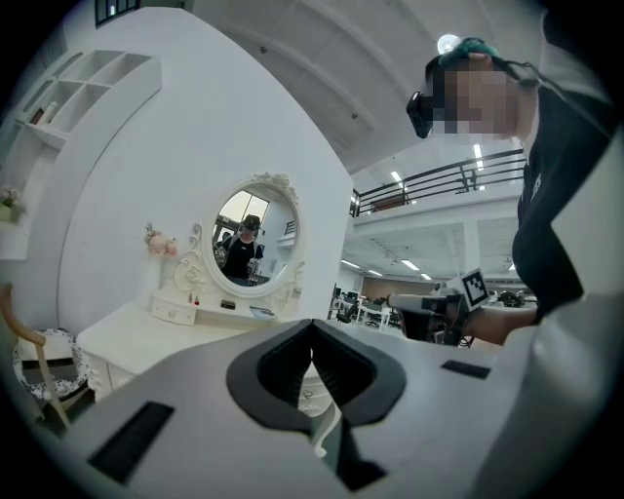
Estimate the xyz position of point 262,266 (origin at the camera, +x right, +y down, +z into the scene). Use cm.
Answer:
(-26.6, 10.1, 78.6)

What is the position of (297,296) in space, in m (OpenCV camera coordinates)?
(-0.072, 0.266, 0.781)

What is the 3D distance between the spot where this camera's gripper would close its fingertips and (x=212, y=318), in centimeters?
65.2

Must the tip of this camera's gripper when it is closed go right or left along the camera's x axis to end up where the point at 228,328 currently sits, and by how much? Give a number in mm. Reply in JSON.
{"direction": "left", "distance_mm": 378}

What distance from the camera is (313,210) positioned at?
981 mm

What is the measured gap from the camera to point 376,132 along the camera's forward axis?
350.2 centimetres

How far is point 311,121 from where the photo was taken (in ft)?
3.452

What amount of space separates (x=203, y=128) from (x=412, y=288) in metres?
6.640

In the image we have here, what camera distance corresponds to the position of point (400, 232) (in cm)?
282.9

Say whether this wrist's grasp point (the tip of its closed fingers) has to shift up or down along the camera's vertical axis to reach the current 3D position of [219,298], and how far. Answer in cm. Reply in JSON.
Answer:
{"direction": "down", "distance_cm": 18.8}

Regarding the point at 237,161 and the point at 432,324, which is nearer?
the point at 432,324

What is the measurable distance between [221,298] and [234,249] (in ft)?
0.832

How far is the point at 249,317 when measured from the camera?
1.932 ft

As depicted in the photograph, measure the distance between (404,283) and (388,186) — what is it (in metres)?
3.922

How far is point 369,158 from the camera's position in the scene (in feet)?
13.081

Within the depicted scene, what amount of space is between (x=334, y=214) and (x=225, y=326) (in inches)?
39.51

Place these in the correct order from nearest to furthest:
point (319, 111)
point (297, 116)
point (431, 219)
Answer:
point (297, 116)
point (431, 219)
point (319, 111)

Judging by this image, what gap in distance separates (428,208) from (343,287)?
386.4 cm

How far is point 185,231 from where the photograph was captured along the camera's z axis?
22.12 inches

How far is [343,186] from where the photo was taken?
1221 millimetres

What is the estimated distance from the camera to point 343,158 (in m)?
4.597

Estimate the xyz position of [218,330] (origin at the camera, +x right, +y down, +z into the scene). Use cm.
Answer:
(-39.1, 35.2, 51.8)

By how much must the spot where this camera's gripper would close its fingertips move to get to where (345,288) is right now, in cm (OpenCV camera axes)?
(128.0, 147.0, 519.3)

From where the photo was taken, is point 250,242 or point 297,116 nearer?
point 250,242

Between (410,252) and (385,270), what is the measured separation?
146.0 centimetres

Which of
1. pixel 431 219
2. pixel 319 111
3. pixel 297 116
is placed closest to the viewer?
pixel 297 116

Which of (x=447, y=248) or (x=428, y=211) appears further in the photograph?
(x=447, y=248)
